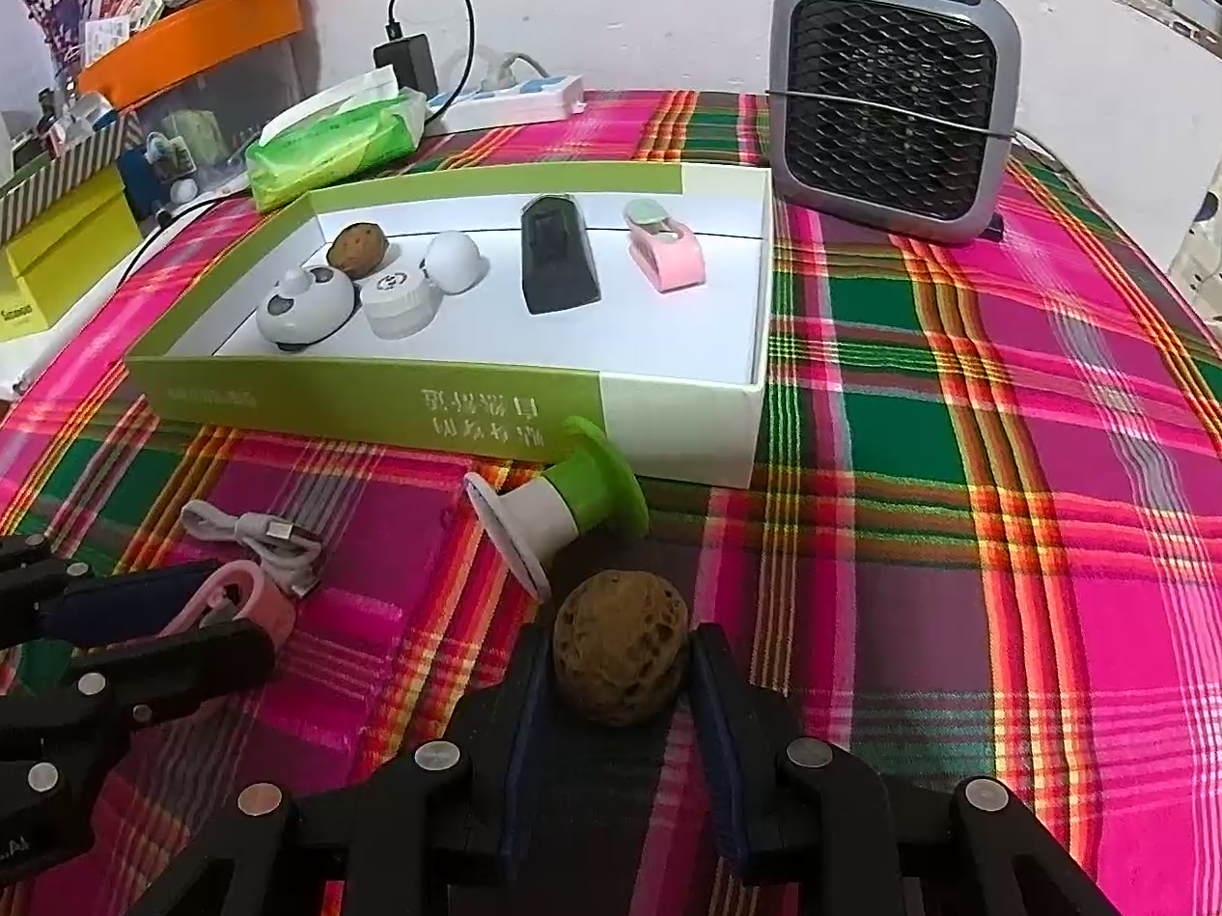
For the walnut, the width is 2.6 centimeters.
In camera coordinates, the walnut has a depth of 10.5 centimeters.
